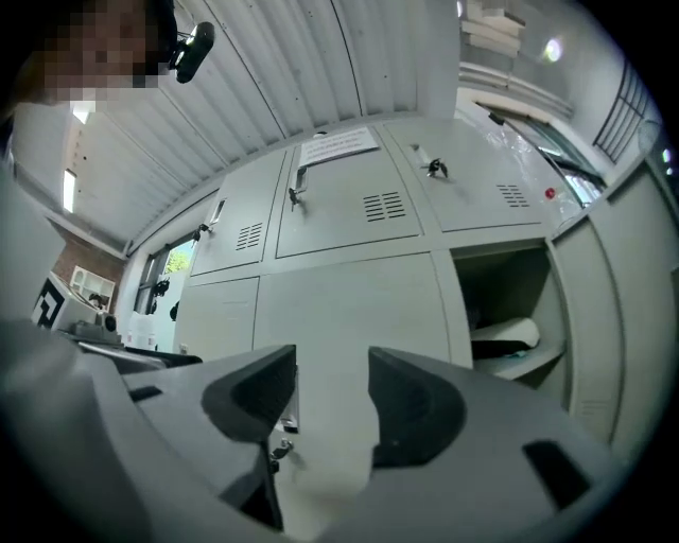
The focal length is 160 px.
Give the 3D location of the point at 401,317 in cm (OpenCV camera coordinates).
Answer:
(8.8, 6.0, 19.4)

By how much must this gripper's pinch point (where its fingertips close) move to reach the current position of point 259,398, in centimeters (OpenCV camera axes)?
(-2.7, 0.5, -4.9)

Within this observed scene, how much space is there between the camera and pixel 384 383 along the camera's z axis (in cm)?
7.3

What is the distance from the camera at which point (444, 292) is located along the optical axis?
0.625 feet

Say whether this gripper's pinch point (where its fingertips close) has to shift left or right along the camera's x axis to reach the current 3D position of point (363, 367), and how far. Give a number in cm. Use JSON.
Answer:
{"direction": "right", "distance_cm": 4.4}

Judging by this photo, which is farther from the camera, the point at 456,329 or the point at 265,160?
the point at 265,160

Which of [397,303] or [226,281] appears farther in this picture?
[226,281]

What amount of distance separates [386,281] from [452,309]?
9.6 cm

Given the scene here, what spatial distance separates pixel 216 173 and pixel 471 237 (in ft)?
7.276

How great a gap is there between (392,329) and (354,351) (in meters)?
0.055

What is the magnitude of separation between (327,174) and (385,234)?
0.714 feet

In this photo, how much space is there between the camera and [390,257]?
0.235 meters

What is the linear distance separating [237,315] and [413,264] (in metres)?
0.313

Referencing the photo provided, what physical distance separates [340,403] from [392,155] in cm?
48.1

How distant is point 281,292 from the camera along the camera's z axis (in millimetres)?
260

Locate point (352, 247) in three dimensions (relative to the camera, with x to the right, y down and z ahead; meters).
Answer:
(0.031, -0.038, 0.256)

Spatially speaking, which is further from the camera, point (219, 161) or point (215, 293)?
point (219, 161)

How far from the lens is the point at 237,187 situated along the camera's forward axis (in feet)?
1.486

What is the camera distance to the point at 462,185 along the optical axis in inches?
9.58

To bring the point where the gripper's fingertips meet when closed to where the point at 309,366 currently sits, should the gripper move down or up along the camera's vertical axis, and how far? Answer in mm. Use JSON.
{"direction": "down", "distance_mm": 76}

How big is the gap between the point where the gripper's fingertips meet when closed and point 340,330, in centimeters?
10.7

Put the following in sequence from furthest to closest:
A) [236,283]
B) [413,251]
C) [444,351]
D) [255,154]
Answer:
[255,154] > [236,283] > [413,251] > [444,351]

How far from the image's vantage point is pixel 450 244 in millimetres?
214

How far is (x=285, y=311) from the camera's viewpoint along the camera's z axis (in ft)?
0.802

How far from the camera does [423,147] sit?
0.303 metres

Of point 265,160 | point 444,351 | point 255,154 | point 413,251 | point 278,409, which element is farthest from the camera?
point 255,154

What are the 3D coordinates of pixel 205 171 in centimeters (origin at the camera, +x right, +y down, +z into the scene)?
(-144.7, -113.2, 135.1)
